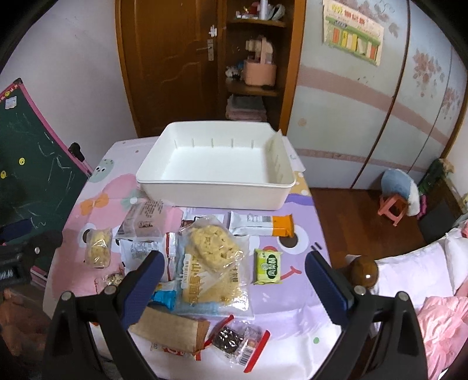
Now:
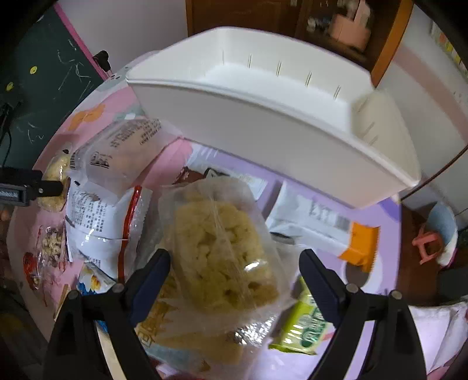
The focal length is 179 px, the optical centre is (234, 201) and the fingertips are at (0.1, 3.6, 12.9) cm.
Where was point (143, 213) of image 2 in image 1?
[173, 244]
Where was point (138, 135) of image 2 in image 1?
[156, 209]
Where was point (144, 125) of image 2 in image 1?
[156, 203]
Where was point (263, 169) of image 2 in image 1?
[220, 209]
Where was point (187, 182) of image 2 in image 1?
[188, 225]
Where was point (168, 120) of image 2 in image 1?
[166, 199]
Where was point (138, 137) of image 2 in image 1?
[157, 210]
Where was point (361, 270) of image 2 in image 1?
[289, 237]
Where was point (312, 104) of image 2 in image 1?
[238, 160]
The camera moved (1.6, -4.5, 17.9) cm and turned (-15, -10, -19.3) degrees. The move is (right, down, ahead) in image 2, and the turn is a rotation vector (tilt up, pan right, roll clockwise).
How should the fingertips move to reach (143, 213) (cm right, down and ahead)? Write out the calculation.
Same point in image 1: (173, 244)
Lens distortion: small
Without the rotation = (173, 244) rotated by (15, 10, 19.3) degrees = (204, 180)
Shift in x = 204 - 143 = 61 px
Pixels from centre = 204 - 234 = -30 px
Depth = (focal length × move right - pixels from centre × move ahead) / shift = (179 × 1.6 - (-30) × 17.9) / 61 = (286.4 - (-537)) / 61 = 823.4 / 61 = 13.5 cm
Right of the camera ≈ -7.6 cm
Down from the camera ≈ 1.0 cm
Offset = (right, down, depth) - fingertips = (-7.6, 1.0, 13.5) - (0.1, 3.6, 12.9) = (-7.7, -2.6, 0.6) cm
If I closed now, would that point be between the fingertips? no
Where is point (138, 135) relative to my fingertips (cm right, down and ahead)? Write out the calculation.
Same point in image 1: (156, 209)
Lens distortion: too large to triangulate
Depth by eye ≈ 14.2 cm
Right of the camera ≈ -9.1 cm
Down from the camera ≈ -6.2 cm
Offset = (right, down, depth) - fingertips = (-9.1, -6.2, 14.2) - (0.1, 3.6, 12.9) = (-9.2, -9.8, 1.3) cm
If I closed now, would that point be between the fingertips? no
